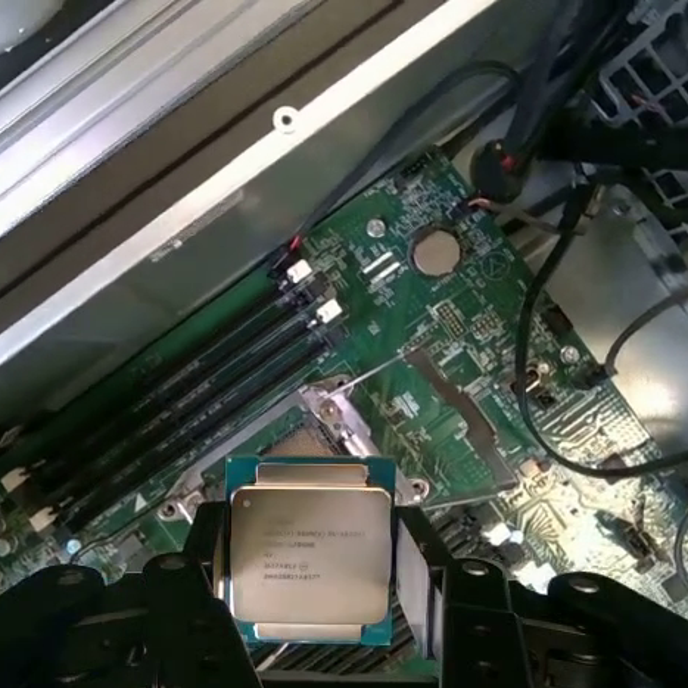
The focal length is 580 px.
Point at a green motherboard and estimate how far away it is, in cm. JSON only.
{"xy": [386, 305], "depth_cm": 25.8}
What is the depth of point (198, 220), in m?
0.109
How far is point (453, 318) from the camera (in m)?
0.258
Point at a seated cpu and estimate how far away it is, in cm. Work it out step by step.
Location: (307, 563)
Opposite edges: (306, 641), (311, 458)
Size in the image = √((311 - 306)² + (641 - 458)²) = 183 px
Real size ≈ 4.3 cm
Distance = focal length · real size / size in the image = 580 · 4.3 / 183 = 13.6 cm
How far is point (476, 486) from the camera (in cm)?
25.6
